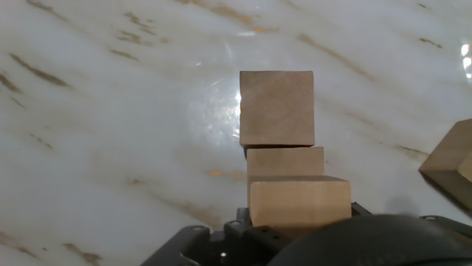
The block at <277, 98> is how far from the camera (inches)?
10.2
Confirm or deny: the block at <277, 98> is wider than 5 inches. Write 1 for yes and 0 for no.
0
